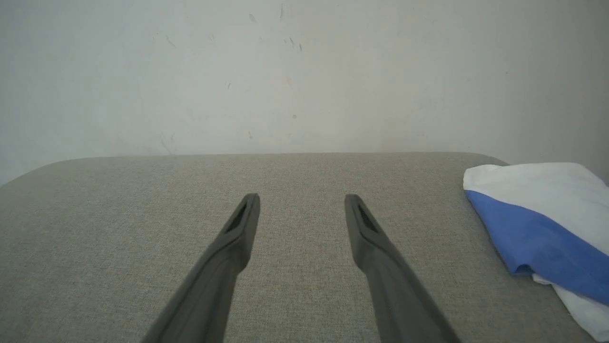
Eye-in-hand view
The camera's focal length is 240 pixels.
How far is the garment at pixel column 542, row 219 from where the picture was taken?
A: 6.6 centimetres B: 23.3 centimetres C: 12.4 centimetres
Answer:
B: 23.3 centimetres
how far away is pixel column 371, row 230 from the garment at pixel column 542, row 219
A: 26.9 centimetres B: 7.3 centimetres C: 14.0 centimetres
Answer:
A: 26.9 centimetres
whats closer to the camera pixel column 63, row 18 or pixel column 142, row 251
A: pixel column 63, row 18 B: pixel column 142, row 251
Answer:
B: pixel column 142, row 251
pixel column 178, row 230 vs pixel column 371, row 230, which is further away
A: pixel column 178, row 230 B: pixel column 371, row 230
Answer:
A: pixel column 178, row 230
